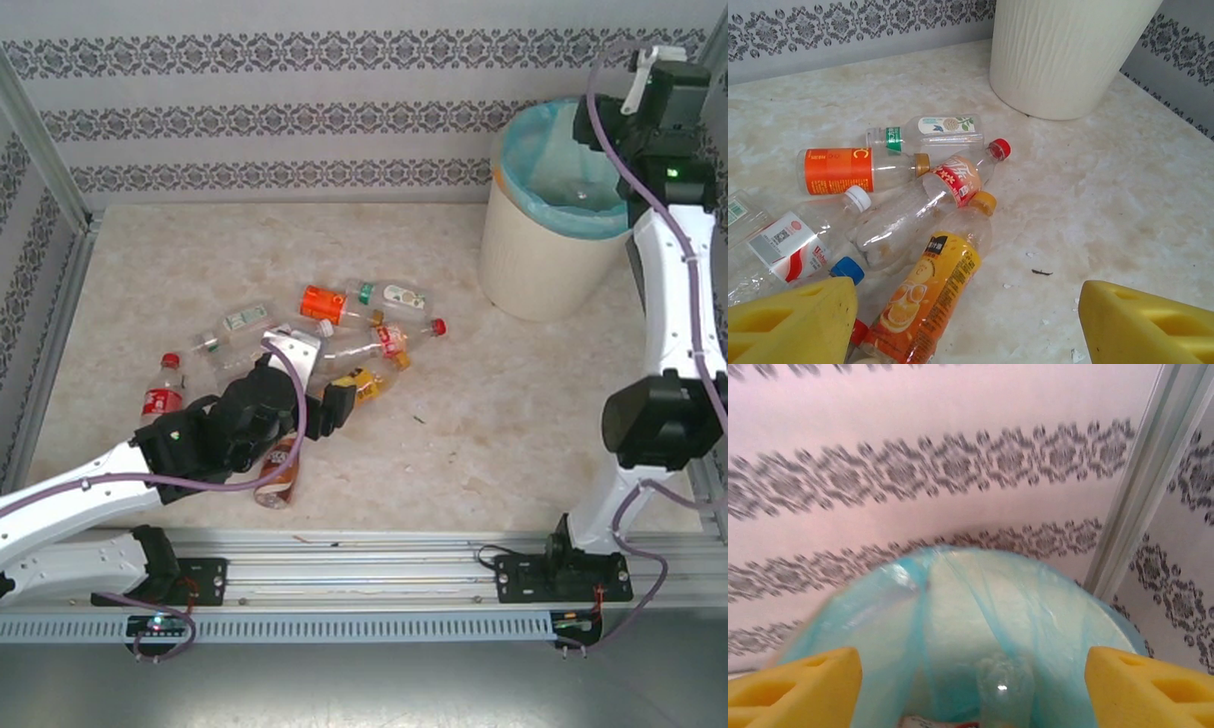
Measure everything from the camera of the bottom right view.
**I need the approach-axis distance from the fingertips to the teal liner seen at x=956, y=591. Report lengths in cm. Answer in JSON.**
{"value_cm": 18.3}

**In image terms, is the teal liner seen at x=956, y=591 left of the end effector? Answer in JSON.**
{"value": true}

